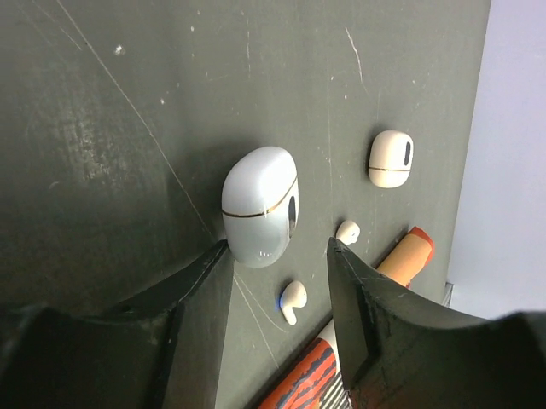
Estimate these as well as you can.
Q1. Checking: how far is the spot at (173, 12) from my camera right now? Use millimetres. Answer in JSON.
A1. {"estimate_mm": 113}

Q2. Checking: how far is the spot at (362, 257) from my camera right now? Use millimetres. Answer in JSON.
A2. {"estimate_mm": 296}

Q3. Checking: how far is the spot at (398, 235) from my camera right now? Use millimetres. Answer in JSON.
A3. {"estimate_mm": 368}

Q4. Checking: how far is the spot at (507, 49) from my camera right now? Use millimetres. Answer in JSON.
A4. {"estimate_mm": 546}

